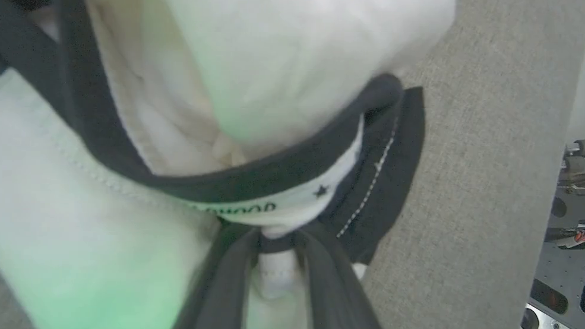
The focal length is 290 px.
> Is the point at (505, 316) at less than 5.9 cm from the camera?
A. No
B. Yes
A. No
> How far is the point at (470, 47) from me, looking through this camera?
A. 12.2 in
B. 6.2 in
B. 6.2 in
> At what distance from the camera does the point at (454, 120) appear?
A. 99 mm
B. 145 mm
B. 145 mm
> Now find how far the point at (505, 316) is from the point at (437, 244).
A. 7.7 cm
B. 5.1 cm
B. 5.1 cm
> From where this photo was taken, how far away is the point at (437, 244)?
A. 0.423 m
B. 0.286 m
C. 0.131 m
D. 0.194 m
C. 0.131 m
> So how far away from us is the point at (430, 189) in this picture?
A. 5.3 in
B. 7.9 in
A. 5.3 in
